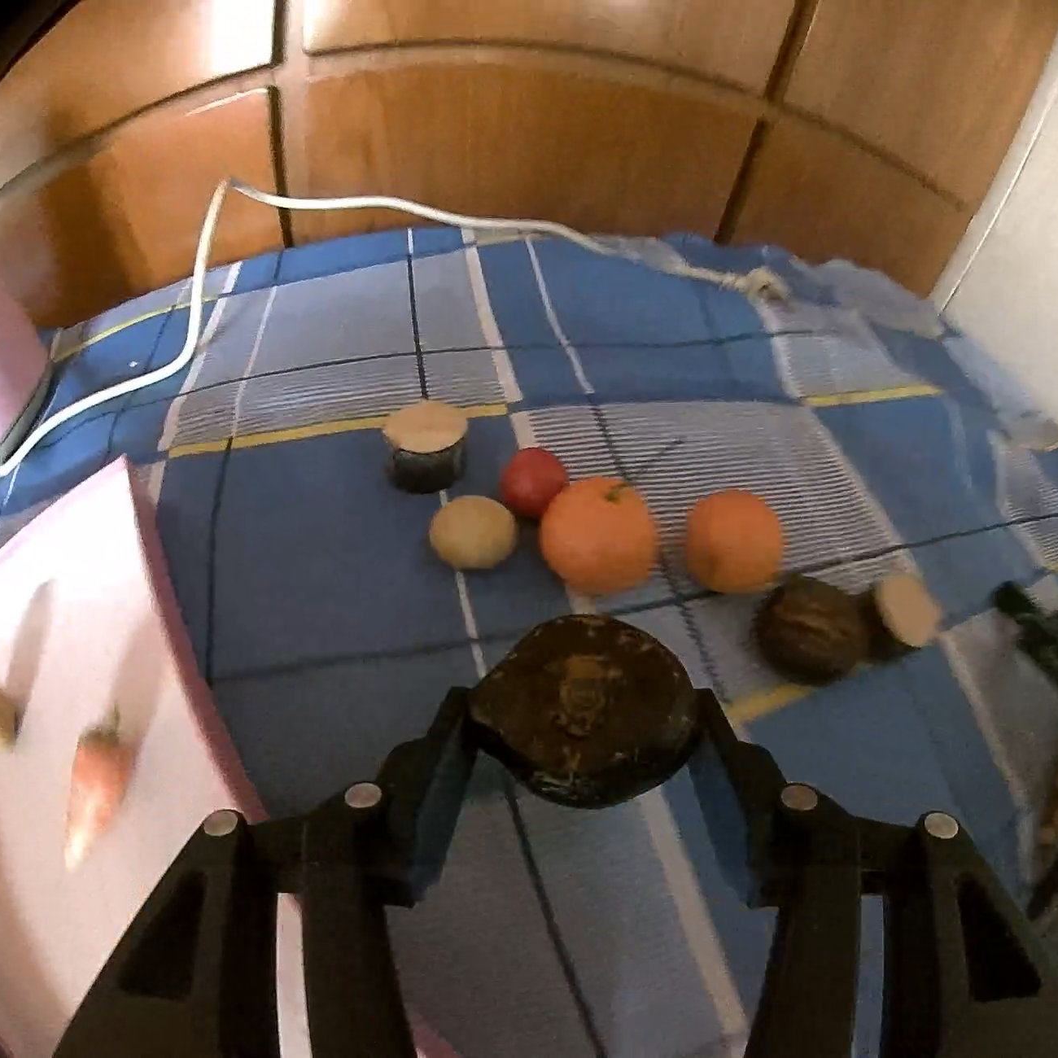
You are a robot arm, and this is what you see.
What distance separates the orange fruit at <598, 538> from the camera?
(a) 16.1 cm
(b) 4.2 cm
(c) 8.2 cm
(a) 16.1 cm
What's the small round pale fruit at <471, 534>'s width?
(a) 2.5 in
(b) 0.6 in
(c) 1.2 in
(c) 1.2 in
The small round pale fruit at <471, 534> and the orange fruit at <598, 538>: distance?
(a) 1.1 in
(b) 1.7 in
(b) 1.7 in
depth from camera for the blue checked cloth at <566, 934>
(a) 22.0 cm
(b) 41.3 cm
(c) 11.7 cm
(c) 11.7 cm
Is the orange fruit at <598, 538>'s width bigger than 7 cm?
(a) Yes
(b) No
(b) No
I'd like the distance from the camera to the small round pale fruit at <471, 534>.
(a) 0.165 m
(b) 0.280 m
(a) 0.165 m
